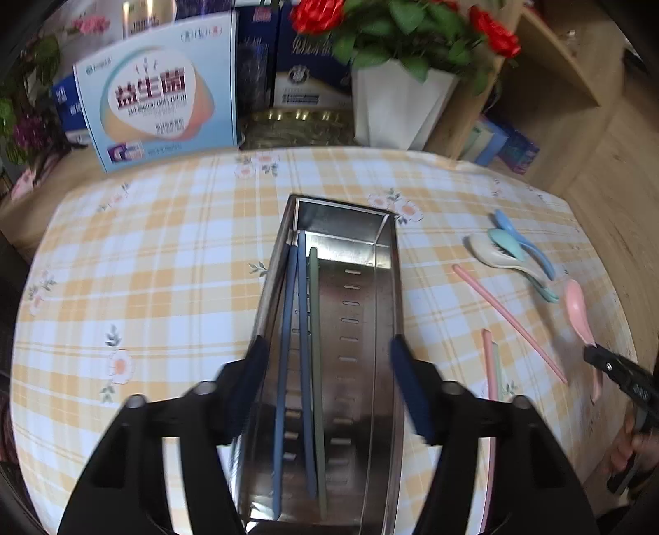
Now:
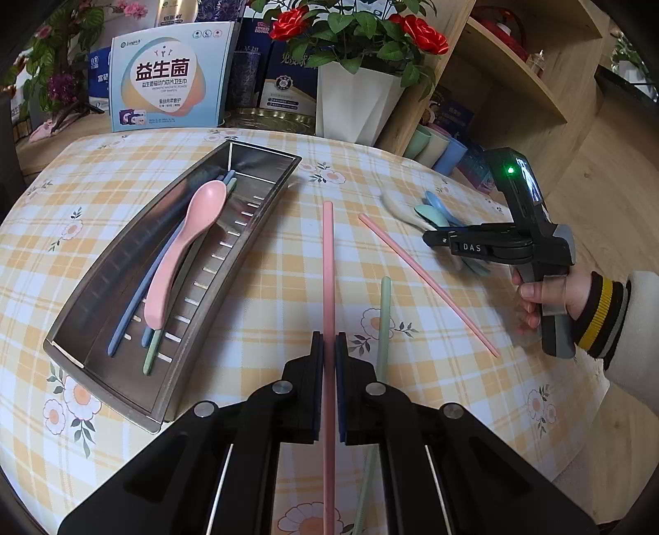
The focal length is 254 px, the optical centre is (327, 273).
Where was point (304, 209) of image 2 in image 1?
[405, 276]
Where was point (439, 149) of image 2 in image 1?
[484, 142]
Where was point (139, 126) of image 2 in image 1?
[136, 161]
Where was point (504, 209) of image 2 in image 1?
[543, 195]
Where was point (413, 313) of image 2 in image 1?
[513, 370]
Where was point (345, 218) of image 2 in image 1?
[443, 276]
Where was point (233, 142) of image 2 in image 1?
[299, 198]
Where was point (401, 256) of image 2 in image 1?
[497, 308]
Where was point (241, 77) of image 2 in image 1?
[249, 77]
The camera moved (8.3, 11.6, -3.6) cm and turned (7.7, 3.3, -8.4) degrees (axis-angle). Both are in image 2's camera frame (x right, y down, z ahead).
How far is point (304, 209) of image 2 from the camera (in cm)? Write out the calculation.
In image 1: (405, 276)
Lens distortion: small
With the camera's turn undone = (405, 276) rotated by (-7.7, -3.3, 8.4) degrees = (386, 320)
Shift in y = 320 - 209 = 111 px
Pixels from centre = 320 - 273 = 47 px
Depth = (focal length * move down - pixels from centre * move ahead) / shift = (254 * 11.6 - 47 * (-3.6)) / 111 = (2946.4 - (-169.2)) / 111 = 3115.6 / 111 = 28.1 cm
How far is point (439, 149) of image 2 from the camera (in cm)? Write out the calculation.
In image 1: (484, 142)
Lens distortion: too large to triangulate
Depth: about 49.2 cm
